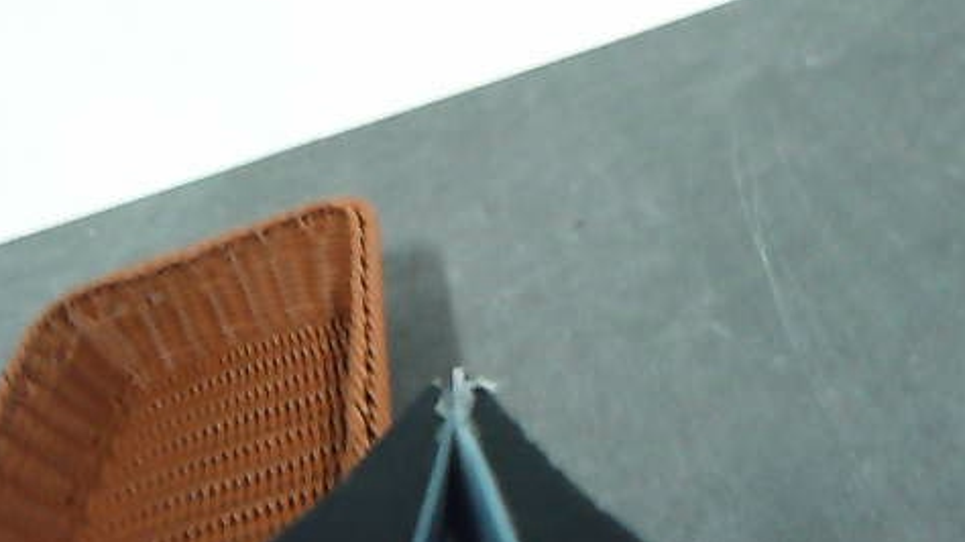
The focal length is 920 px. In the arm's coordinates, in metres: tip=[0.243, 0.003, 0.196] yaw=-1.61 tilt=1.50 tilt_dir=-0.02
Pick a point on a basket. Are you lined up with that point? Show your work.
Basket: pixel (184, 412)
Spot straight below the gripper: below the image
Offset right in the image ≈ -0.196 m
Offset up in the image ≈ 0.274 m
Image right, in the arm's axes = (cos(yaw), sin(yaw)) = (cos(-1.61), sin(-1.61)) = (-0.039, -0.999)
Image up, in the arm's axes = (-sin(yaw), cos(yaw)) = (0.999, -0.039)
Move = offset right * image right + offset up * image up = -0.196 * (-0.039, -0.999) + 0.274 * (0.999, -0.039) = (0.281, 0.185) m
Goal = tip + move = (0.243, 0.003) + (0.281, 0.185) = (0.524, 0.188) m
Length of the move = sqrt(0.281^2 + 0.185^2) = 0.336 m
Lined up (within 0.02 m)? 0.336 >= 0.02, so no
